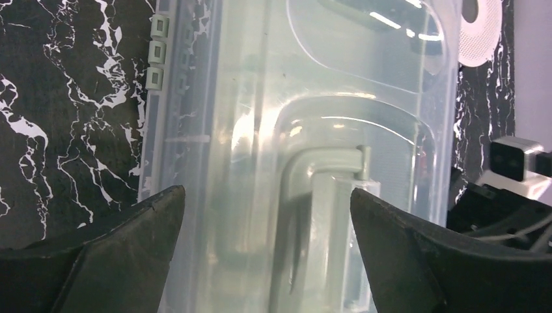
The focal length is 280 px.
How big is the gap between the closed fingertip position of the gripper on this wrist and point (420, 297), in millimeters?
85

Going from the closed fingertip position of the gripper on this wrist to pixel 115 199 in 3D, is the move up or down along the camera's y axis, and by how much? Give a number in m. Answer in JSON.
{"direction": "down", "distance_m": 0.025}

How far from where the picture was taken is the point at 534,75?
0.68 metres

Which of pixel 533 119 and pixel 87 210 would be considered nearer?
pixel 87 210

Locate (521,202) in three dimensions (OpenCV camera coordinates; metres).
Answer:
(0.255, 0.044, 0.283)

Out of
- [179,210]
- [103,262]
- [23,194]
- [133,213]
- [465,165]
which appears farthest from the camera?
[465,165]

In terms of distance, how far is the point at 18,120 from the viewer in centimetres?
25.9

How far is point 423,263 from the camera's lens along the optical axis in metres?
0.08

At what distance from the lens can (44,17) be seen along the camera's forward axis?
0.868 feet

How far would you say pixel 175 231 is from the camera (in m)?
0.13

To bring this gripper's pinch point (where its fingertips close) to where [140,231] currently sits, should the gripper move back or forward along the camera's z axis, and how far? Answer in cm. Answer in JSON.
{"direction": "back", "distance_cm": 5.0}

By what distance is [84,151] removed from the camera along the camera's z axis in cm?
28.4

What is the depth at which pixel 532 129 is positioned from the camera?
687 mm

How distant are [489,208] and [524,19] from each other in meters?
0.67

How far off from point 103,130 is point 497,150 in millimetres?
437

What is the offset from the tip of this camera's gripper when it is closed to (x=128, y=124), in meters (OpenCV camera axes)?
(-0.151, -0.055, 0.152)

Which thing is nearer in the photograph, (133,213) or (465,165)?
(133,213)

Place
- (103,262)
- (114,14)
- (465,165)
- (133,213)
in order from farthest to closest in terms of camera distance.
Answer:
(465,165), (114,14), (133,213), (103,262)

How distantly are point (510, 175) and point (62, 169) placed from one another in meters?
0.48

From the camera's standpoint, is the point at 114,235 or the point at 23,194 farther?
the point at 23,194

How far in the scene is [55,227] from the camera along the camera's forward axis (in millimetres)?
275

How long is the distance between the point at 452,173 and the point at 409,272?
0.32 meters

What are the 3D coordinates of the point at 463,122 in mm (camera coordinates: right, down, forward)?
(402, -77, 580)

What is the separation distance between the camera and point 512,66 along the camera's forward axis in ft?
2.18

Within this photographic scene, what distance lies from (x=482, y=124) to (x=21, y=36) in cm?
78.3

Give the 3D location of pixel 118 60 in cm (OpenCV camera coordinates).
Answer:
(-16.1, -10.4, 29.4)

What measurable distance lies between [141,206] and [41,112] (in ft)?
0.78
